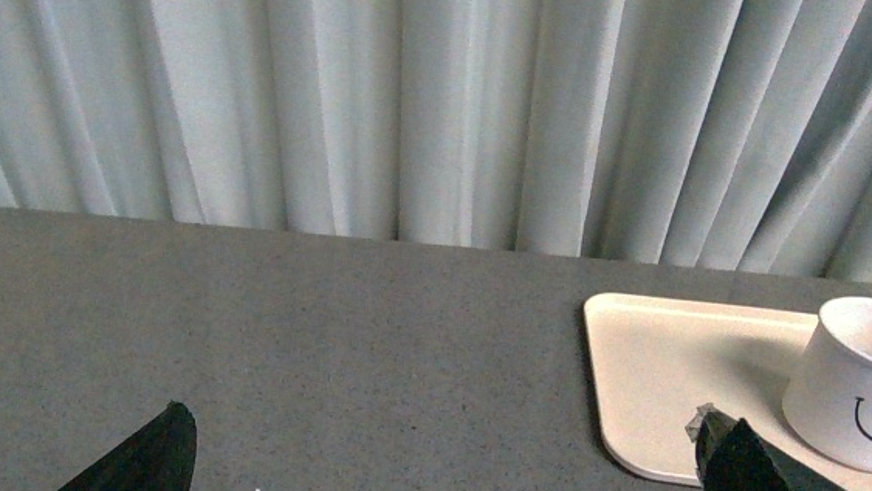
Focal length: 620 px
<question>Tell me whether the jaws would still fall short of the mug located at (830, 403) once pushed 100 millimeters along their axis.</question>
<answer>yes</answer>
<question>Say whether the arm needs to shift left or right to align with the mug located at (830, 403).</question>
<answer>right</answer>
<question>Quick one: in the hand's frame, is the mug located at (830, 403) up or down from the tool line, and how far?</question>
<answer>197 millimeters down</answer>
